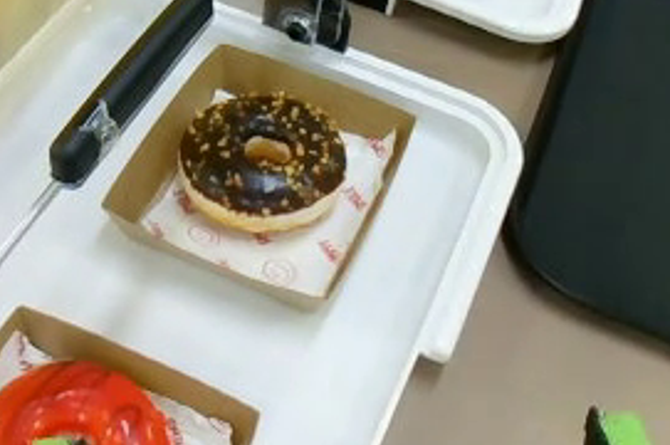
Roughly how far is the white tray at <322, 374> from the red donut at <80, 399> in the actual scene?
In the real scene, the white tray at <322, 374> and the red donut at <80, 399> are separated by 5.0in, point to point.
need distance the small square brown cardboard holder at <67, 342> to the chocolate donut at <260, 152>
Taking depth into account, the small square brown cardboard holder at <67, 342> and the chocolate donut at <260, 152> are 6.1in apart.
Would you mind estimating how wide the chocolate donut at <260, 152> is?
The chocolate donut at <260, 152> has a width of 3.6in.
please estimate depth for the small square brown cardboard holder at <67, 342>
The distance between the lens and the small square brown cardboard holder at <67, 342> is 16.4in.
